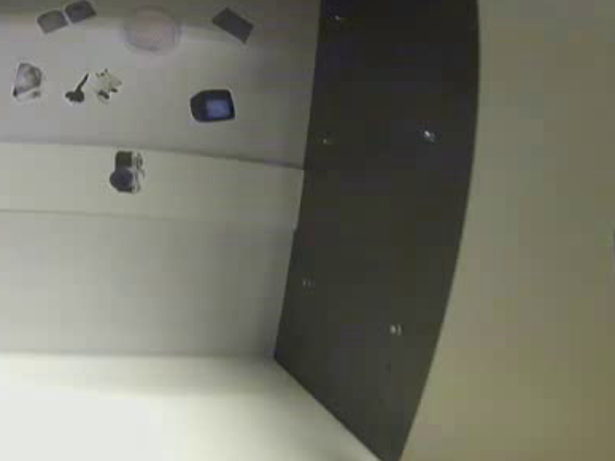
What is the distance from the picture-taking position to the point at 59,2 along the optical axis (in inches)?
17.80

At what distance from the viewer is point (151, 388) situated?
1.483 feet

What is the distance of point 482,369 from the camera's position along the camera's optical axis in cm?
27.9

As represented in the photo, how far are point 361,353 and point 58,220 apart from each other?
0.336 metres

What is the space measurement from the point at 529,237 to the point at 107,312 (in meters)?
0.433

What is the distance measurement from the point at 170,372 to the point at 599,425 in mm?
426

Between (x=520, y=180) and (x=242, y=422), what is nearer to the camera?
(x=520, y=180)

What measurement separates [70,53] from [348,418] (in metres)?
0.495

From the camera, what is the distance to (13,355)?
0.464 m

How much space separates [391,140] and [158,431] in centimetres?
33.8

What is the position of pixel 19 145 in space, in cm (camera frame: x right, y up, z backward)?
(-28.0, 11.2, -45.2)

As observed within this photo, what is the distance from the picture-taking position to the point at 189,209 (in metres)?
0.538

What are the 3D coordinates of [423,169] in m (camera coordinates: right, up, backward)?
(0.089, 0.055, -0.381)

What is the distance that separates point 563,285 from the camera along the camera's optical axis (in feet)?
0.789

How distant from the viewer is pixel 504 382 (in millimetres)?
261

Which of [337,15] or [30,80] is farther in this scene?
[337,15]

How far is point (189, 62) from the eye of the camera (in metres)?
0.522

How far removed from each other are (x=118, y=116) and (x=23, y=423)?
35.6 cm

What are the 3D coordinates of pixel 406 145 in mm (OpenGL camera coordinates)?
(81, 80, -405)

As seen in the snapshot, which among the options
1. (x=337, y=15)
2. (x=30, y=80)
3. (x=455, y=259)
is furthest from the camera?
(x=337, y=15)

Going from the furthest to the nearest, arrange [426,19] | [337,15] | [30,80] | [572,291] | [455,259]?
[337,15]
[30,80]
[426,19]
[455,259]
[572,291]

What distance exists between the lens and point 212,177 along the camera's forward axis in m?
0.544
